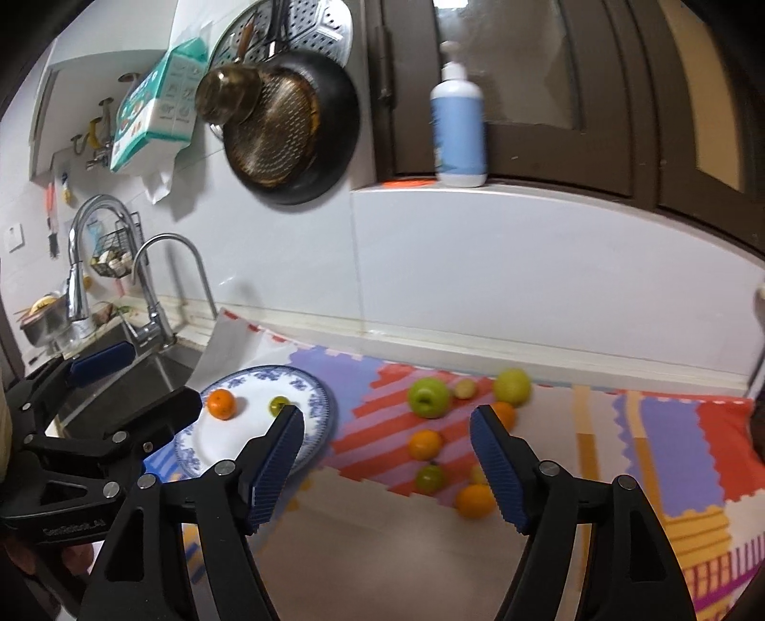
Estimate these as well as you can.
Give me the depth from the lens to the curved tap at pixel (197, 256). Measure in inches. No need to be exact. 14 in, roughly.
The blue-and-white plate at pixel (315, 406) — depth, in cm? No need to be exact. 35 cm or so.
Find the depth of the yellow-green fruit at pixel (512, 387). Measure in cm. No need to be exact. Around 32 cm.
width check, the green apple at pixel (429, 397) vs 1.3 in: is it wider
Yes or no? yes
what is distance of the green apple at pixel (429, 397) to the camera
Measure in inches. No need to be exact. Depth: 13 in.
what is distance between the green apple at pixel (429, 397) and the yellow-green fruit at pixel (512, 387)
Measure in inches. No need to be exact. About 4 in, straight-line.
